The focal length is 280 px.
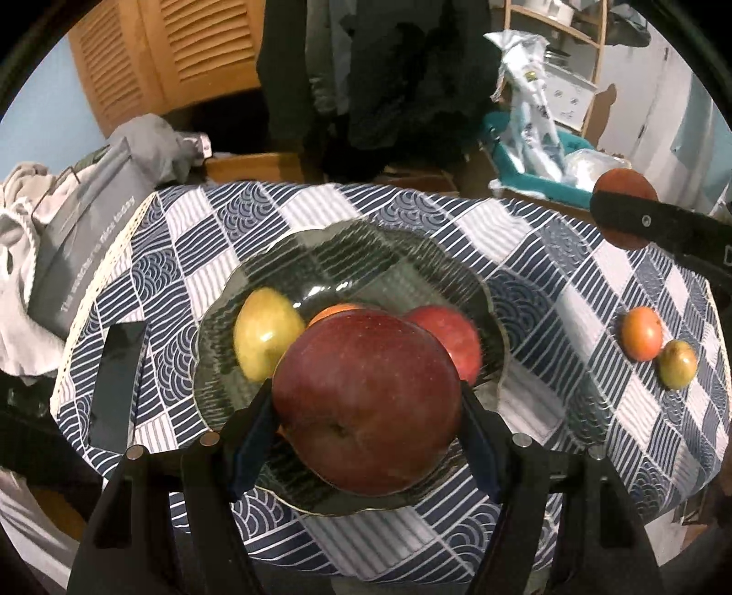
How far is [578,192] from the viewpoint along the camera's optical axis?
39.2 cm

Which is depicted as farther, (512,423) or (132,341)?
(132,341)

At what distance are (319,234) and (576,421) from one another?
1.020 ft

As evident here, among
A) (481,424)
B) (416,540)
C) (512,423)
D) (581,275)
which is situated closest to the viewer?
(481,424)

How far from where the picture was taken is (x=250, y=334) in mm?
200

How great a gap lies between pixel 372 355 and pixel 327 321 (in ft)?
0.074

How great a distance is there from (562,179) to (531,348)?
46.4 cm

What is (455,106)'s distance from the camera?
1.474 feet

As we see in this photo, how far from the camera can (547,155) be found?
431 millimetres

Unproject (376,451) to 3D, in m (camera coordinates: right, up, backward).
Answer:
(0.004, -0.044, -0.078)

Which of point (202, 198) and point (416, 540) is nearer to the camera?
point (416, 540)

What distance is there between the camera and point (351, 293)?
0.910 ft

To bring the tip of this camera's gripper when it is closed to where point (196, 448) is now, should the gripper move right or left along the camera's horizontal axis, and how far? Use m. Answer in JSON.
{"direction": "left", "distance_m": 0.049}

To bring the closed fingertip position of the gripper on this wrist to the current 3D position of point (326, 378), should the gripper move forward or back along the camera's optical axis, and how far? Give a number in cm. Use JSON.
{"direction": "back", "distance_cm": 4.7}

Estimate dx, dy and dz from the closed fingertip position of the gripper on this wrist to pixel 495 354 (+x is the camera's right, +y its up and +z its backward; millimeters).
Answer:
(98, 1, -61)

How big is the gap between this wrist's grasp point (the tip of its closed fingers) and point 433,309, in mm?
86

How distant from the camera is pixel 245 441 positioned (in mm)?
72

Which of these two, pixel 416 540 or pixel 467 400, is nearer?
pixel 467 400

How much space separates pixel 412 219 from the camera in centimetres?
30.0

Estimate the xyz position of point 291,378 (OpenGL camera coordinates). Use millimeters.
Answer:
(-24, -23, -89)

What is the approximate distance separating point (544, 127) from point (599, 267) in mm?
326

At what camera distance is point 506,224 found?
11.27 inches

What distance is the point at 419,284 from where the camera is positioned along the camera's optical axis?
271 mm

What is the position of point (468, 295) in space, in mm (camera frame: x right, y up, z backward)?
(88, 11, -226)

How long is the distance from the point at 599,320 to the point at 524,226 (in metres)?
0.146

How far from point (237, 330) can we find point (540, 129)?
61.7 centimetres

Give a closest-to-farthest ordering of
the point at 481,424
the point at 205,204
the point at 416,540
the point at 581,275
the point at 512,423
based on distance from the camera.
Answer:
the point at 481,424 < the point at 416,540 < the point at 512,423 < the point at 581,275 < the point at 205,204
